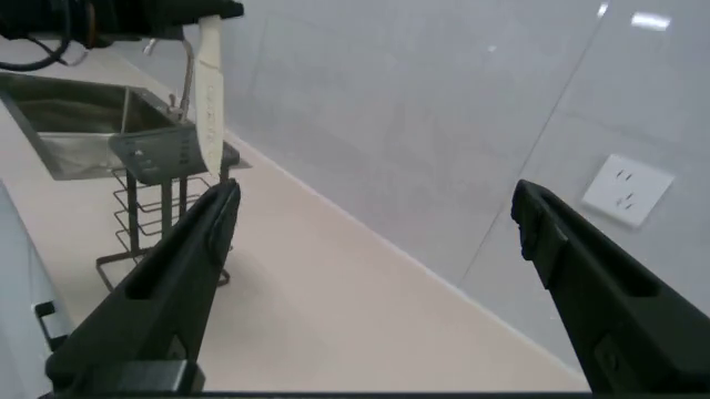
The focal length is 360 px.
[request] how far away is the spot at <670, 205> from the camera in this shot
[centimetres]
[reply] 52.3 cm
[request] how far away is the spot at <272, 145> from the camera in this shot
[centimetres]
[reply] 108.2 cm
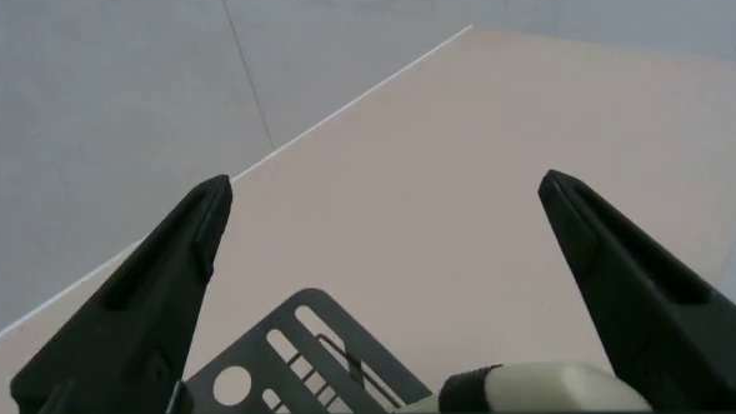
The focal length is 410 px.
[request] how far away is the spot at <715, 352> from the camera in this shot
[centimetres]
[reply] 6.8 cm
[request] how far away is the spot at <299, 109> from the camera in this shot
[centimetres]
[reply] 69.1 cm
